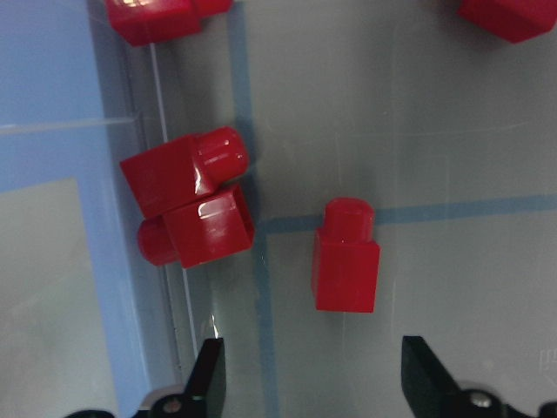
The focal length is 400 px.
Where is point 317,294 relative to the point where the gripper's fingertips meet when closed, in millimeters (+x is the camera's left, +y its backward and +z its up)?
(-6, -47, 14)

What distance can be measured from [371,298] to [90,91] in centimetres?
16.9

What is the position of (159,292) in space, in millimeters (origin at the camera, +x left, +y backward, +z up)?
(72, -240, -48)

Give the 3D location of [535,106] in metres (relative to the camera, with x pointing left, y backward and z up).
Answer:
(-0.146, -0.230, 0.059)

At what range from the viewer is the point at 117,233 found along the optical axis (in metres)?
0.21

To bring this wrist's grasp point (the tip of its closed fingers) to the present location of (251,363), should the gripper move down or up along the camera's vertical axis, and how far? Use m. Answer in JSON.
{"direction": "down", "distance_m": 0.040}

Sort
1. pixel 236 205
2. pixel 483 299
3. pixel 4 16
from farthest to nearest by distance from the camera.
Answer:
pixel 483 299, pixel 236 205, pixel 4 16

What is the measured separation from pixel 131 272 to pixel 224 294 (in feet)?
0.19

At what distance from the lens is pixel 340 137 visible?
0.754 feet

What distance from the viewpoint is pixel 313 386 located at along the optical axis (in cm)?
26.2

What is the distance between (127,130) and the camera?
0.699 ft

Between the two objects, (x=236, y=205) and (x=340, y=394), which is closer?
(x=236, y=205)

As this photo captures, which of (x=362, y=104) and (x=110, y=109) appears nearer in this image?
(x=110, y=109)

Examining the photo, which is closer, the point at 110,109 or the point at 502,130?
the point at 110,109

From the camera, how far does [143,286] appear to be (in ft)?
0.73

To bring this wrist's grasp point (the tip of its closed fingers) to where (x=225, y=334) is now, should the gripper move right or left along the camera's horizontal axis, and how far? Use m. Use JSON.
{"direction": "left", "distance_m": 0.047}

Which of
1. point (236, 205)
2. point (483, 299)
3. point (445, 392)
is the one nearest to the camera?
point (445, 392)

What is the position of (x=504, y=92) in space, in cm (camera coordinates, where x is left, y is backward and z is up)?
(-12.6, -22.8, 6.7)

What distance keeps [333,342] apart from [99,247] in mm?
151

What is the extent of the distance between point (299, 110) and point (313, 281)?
9.7 centimetres

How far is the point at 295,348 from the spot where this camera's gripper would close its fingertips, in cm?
10.1

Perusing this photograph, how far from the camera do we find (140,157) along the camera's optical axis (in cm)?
19.2

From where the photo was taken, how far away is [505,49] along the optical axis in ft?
0.73

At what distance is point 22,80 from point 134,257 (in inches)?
3.89

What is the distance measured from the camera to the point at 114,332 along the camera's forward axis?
0.702 ft

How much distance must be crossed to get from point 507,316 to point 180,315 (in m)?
0.21

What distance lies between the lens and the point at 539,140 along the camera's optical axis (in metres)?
0.23
